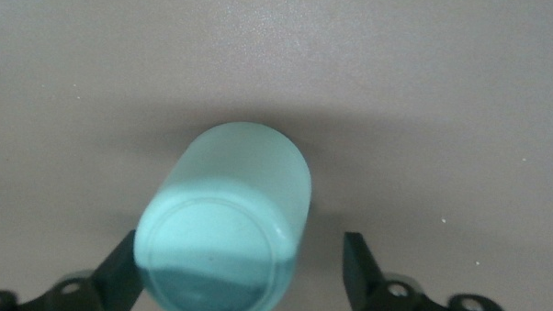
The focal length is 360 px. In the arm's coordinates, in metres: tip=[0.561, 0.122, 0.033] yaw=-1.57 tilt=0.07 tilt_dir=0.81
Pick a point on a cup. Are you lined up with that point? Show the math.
Cup: at (220, 227)
Where the gripper would land: (249, 243)
Gap right in the image ≈ -0.003 m
Gap up in the image ≈ 0.027 m
Image right, in the arm's axes = (cos(yaw), sin(yaw)) = (cos(-1.57), sin(-1.57)) = (0.001, -1.000)
Image up, in the arm's axes = (-sin(yaw), cos(yaw)) = (1.000, 0.001)
Move = gap right × image right + gap up × image up = -0.003 × (0.001, -1.000) + 0.027 × (1.000, 0.001) = (0.027, 0.003) m
Target = tip + move = (0.561, 0.122) + (0.027, 0.003) = (0.588, 0.125) m
Length of the move = √(0.027² + 0.003²) = 0.027 m
Lined up (within 0.02 m)? 0.027 ≥ 0.02, so no
